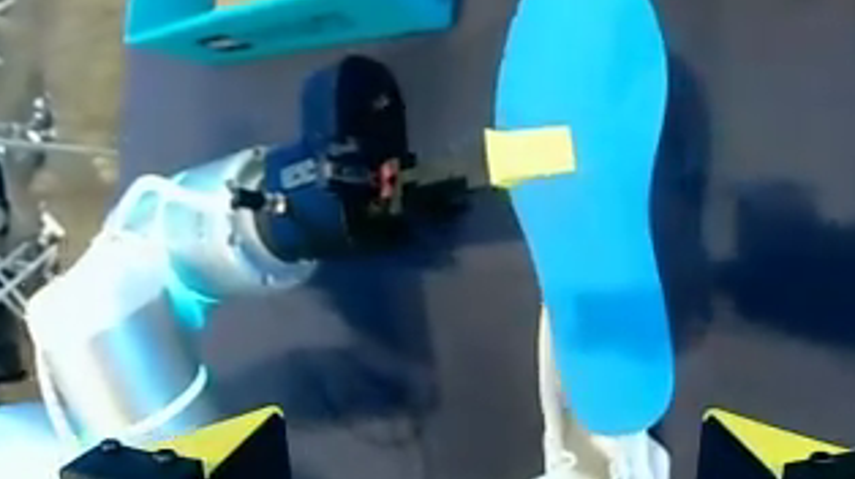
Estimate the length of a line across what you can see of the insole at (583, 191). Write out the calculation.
Actual size ≈ 6.7 cm
Edges: (511, 193), (650, 190)
Size in pixels = √((650 − 511)² + (193 − 190)²) = 139 px
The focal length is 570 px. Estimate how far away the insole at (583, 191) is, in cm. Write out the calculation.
Distance = focal length × actual size ÷ size in pixels = 570 × 6.7 ÷ 139 = 27.5 cm
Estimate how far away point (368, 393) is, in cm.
59.5
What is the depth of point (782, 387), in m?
0.449
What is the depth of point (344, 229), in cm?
29.4
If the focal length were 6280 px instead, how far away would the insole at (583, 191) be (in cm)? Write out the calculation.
Distance = focal length × actual size ÷ size in pixels = 6280 × 6.7 ÷ 139 = 302.7 cm
